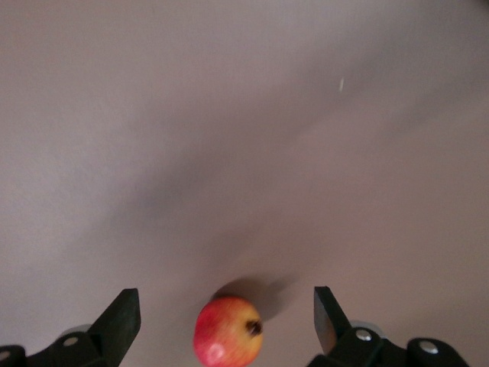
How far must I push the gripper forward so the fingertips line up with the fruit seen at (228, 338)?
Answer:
4.8 in.
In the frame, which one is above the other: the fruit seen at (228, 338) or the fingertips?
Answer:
The fingertips.
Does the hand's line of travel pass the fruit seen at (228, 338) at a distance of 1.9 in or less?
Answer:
No
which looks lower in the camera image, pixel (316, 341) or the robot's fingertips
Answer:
Pixel (316, 341).
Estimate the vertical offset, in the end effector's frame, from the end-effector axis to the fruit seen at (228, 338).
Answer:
Down 4.4 in.
